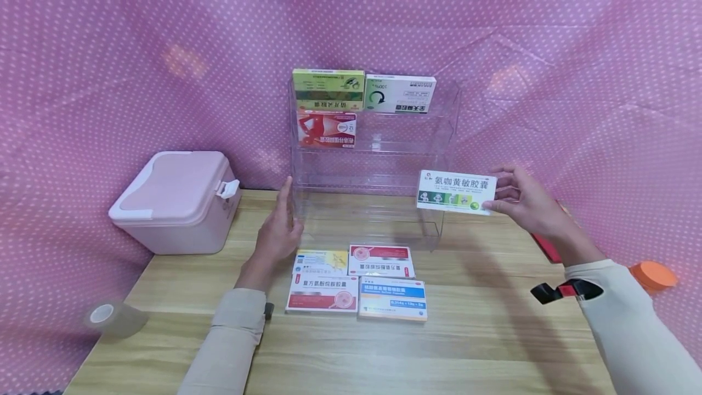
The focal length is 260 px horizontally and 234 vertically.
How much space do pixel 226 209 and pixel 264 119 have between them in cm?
24.2

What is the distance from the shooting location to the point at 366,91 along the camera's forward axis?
0.483m

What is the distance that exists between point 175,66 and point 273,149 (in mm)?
234

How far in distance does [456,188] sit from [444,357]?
322 mm

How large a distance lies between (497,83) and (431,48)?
0.160 metres

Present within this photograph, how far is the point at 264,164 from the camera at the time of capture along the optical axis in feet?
2.117

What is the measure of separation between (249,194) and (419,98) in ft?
1.597

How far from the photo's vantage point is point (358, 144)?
2.100ft

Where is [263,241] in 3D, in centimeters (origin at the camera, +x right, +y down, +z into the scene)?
(-16.4, 8.6, 46.9)

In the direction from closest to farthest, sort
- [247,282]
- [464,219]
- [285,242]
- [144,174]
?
[247,282]
[285,242]
[144,174]
[464,219]

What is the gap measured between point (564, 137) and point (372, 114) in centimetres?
42.6

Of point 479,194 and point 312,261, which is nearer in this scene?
point 479,194

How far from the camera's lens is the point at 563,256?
14.59 inches

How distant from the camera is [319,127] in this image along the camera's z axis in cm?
50.1

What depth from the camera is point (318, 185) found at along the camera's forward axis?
72.3cm

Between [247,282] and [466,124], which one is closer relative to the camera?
[247,282]

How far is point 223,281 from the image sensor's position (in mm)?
541

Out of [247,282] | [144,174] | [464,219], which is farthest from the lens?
[464,219]

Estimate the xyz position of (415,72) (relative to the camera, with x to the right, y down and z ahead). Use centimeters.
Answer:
(11.1, -25.7, 48.8)

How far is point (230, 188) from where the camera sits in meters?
0.564

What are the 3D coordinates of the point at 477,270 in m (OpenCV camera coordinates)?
(0.263, 0.173, 0.569)

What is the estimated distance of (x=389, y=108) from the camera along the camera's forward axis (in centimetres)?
51.5

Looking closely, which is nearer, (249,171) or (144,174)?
(144,174)
